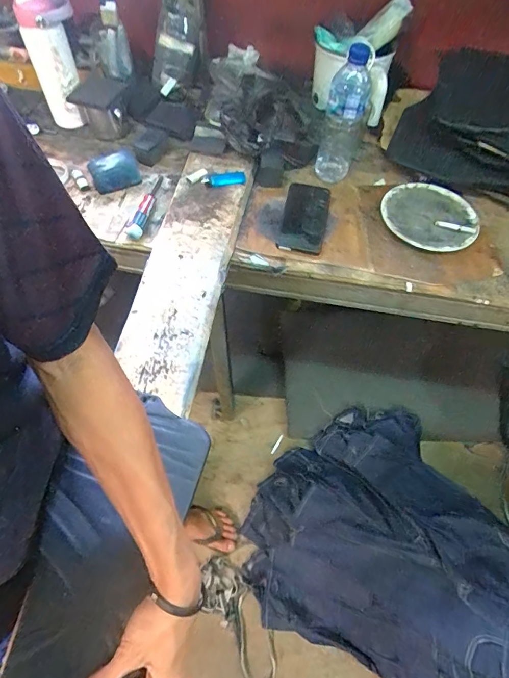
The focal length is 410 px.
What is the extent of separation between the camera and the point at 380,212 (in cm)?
73.3

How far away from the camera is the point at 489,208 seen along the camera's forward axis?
0.794 m

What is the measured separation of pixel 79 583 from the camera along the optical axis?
16.54 inches

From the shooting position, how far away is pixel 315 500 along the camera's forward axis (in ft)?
3.861

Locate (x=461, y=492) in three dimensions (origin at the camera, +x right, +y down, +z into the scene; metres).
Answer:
(0.549, 0.409, 1.076)

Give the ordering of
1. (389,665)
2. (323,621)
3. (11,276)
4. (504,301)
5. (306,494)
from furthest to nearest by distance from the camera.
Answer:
(306,494) > (323,621) > (389,665) > (504,301) > (11,276)

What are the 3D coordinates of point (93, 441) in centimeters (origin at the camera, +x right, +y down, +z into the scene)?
(-14.8, 9.4, 37.0)

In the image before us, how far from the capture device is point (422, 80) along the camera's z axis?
0.804 meters

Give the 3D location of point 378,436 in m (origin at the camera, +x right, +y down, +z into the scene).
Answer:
(0.383, 0.301, 1.249)

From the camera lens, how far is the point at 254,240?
0.700 m

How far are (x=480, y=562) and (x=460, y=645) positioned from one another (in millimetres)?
176

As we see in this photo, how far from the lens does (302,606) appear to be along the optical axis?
1.077m

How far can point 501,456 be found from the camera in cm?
131.9

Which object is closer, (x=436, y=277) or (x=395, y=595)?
(x=436, y=277)

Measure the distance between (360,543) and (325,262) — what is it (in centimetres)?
78.7

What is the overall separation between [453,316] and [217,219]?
0.450 meters

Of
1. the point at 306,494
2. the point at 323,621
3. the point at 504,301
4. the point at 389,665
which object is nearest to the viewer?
the point at 504,301

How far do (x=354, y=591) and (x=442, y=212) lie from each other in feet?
3.042

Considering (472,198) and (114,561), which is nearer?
(114,561)

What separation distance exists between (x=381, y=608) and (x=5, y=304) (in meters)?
1.082

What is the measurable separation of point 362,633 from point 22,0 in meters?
1.489

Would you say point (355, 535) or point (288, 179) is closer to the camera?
point (288, 179)

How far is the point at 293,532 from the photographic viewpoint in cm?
115.7
